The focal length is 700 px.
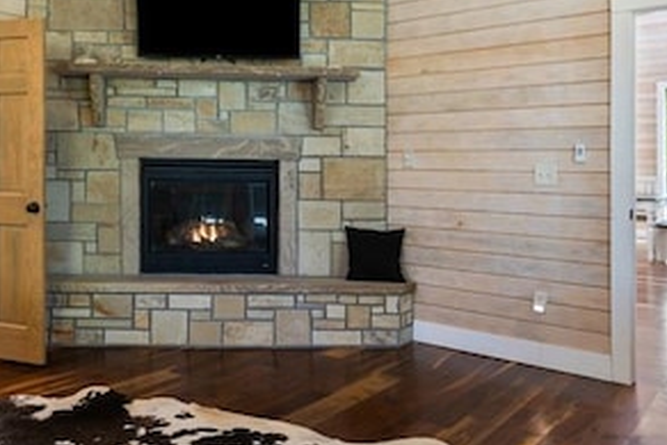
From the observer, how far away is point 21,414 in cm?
322

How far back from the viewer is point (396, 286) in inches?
185

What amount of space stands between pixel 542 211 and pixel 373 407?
1.64m

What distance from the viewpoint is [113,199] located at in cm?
458

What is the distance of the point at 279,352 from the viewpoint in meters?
4.52

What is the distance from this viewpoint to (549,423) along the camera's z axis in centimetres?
356

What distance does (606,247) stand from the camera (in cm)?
425

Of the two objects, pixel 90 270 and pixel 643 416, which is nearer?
pixel 643 416

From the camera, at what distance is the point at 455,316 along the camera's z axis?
4.79 m

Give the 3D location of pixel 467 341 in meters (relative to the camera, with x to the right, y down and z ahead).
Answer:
(0.82, 0.75, 4.74)

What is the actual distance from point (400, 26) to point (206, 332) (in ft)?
8.00

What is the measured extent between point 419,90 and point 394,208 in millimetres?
827

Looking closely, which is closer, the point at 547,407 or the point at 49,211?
the point at 547,407

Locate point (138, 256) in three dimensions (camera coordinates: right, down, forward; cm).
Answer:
(-135, 24, 466)

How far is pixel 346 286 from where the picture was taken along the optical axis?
15.3 feet

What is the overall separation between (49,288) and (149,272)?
0.68 m

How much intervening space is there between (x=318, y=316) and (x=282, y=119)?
4.40 ft

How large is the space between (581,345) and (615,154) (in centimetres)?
111

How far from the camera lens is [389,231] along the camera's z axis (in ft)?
15.9

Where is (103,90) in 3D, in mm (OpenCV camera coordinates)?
(-1533, -882, 4414)

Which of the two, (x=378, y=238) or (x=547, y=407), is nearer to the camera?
(x=547, y=407)
